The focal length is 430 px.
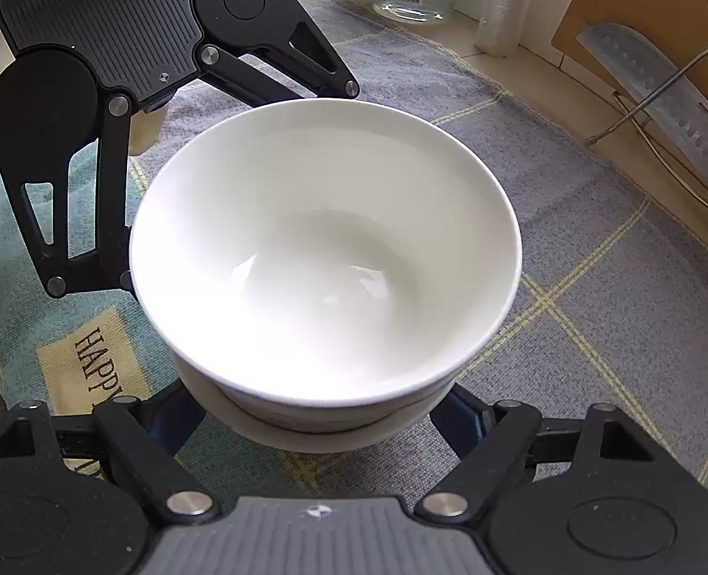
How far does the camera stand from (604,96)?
371 mm

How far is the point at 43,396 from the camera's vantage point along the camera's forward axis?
0.170 metres

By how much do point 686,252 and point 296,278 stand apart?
295mm

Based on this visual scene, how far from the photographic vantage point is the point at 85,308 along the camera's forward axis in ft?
0.656

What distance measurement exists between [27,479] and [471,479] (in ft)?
0.242

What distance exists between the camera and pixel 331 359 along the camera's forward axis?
0.132 meters

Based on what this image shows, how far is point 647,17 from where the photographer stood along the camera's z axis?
0.231m

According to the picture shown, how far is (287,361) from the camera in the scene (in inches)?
5.12

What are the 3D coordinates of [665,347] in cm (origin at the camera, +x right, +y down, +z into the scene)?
(19.2, 3.7, 21.4)

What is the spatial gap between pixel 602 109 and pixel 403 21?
9.35 inches

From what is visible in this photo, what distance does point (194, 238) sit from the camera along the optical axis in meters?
0.124

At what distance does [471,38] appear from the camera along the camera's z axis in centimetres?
41.3

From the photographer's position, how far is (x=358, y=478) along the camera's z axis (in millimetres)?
170

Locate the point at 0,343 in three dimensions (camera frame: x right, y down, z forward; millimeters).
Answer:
(-194, 33, 179)

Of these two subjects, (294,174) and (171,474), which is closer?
(171,474)

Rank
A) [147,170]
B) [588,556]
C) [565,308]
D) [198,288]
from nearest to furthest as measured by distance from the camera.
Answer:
[588,556]
[198,288]
[565,308]
[147,170]

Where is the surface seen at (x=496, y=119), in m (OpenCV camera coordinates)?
(0.117, -0.134, 0.317)

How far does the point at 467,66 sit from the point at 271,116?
30.7cm

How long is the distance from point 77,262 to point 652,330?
0.297 m

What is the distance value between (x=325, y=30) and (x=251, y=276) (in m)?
0.358

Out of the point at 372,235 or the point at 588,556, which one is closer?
the point at 588,556

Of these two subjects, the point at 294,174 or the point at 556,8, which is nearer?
the point at 294,174

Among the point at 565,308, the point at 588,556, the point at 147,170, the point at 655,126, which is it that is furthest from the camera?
the point at 655,126
